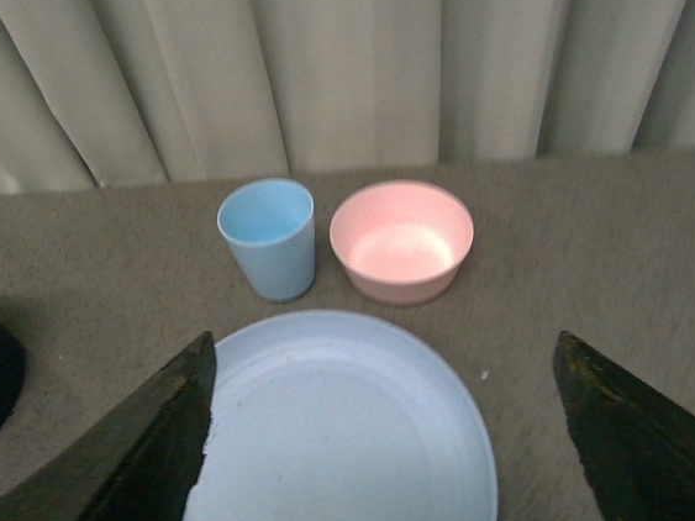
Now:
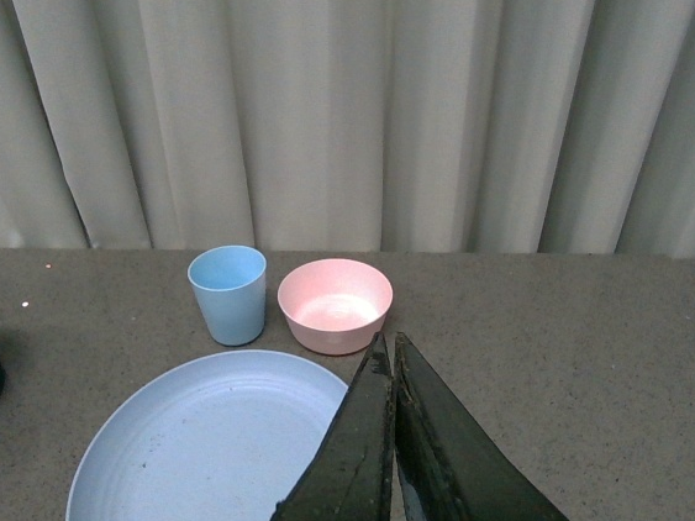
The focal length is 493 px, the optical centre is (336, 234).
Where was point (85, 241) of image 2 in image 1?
[91, 180]
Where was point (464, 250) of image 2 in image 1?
[540, 152]
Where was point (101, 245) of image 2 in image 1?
[109, 182]
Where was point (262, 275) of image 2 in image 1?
[310, 220]
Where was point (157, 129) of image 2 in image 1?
[152, 34]
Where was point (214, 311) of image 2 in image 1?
[256, 267]
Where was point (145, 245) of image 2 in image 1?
[159, 178]
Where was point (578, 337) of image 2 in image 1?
out of view
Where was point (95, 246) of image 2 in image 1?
[103, 184]
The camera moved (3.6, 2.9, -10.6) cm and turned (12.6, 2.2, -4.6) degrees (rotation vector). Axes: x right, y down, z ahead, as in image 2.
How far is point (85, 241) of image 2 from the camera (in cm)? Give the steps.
Match in image 1: (91, 180)
Lens distortion: small
With the camera's turn undone = (91, 180) rotated by (-12.6, -2.2, 4.6) degrees = (69, 268)
Shift in y = 268 − 241 = 27 px
Pixels from centre = 268 − 234 = 34 px
Depth = (focal length × move down − pixels from centre × move ahead) / shift = (493 × 2.9 − 34 × (-10.6)) / 27 = (1429.7 − (-360.4)) / 27 = 1790.1 / 27 = 66.3 cm
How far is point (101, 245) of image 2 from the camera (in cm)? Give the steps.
Match in image 1: (109, 182)
Lens distortion: small
With the camera's turn undone = (109, 182) rotated by (-12.6, -2.2, 4.6) degrees = (87, 272)
Shift in y = 272 − 245 = 27 px
Pixels from centre = 272 − 234 = 38 px
Depth = (focal length × move down − pixels from centre × move ahead) / shift = (493 × 2.9 − 38 × (-10.6)) / 27 = (1429.7 − (-402.8)) / 27 = 1832.5 / 27 = 67.9 cm
